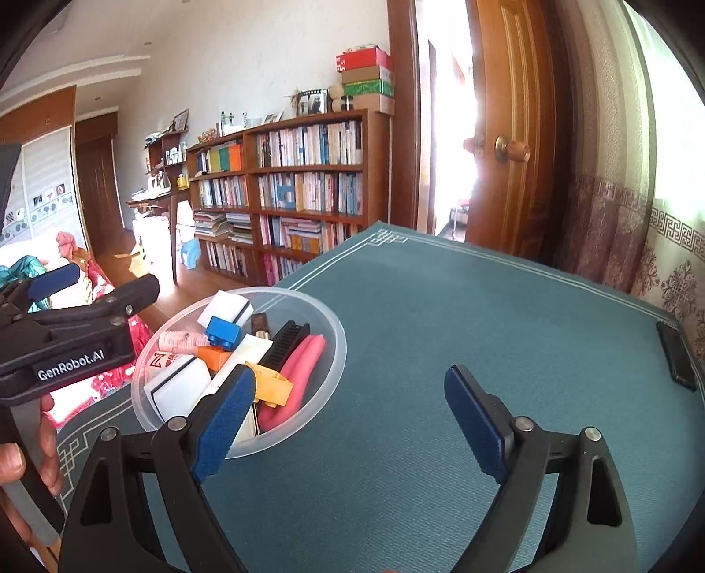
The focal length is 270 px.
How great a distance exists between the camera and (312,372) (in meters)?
0.237

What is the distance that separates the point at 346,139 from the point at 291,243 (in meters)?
0.709

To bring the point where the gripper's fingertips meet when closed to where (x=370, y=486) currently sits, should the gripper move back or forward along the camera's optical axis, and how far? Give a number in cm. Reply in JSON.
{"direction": "forward", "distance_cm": 2.7}

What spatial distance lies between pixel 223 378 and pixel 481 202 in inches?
24.10

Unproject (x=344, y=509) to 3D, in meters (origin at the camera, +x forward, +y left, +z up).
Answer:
(0.141, 0.003, -0.147)

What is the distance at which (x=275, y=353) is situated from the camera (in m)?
0.259

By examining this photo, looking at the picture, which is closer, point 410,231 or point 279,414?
point 279,414

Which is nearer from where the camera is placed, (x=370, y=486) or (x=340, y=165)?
(x=370, y=486)

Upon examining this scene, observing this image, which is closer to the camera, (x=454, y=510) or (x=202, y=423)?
(x=202, y=423)

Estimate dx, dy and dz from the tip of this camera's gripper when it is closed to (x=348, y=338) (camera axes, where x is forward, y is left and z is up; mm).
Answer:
(166, 1, -13)

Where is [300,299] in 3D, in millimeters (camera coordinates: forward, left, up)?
(309, 55, -6)

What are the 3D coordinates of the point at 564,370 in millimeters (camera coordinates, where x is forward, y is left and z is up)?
(218, -238, -85)

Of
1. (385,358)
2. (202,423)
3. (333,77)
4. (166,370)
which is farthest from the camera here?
(333,77)

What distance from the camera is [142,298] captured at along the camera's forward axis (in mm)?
116

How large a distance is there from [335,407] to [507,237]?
696 millimetres

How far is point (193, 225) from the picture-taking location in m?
2.021

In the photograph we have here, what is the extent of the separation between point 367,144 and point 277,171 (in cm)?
61.4

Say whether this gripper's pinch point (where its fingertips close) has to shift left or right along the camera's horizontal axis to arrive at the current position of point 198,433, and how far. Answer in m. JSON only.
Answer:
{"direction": "left", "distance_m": 0.046}

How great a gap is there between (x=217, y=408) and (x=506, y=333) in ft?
1.022

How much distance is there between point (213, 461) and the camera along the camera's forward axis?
64mm

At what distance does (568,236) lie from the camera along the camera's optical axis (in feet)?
2.127

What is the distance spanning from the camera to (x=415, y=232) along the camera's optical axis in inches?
22.41

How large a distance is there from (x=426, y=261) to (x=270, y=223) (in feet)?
4.501

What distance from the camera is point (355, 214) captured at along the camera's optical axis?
1.283 meters

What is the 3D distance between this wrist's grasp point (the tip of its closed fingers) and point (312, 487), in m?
0.108

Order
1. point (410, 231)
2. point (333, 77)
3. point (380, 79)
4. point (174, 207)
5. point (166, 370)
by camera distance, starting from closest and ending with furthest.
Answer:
point (166, 370)
point (410, 231)
point (380, 79)
point (333, 77)
point (174, 207)

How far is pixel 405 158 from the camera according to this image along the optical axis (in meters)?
1.174
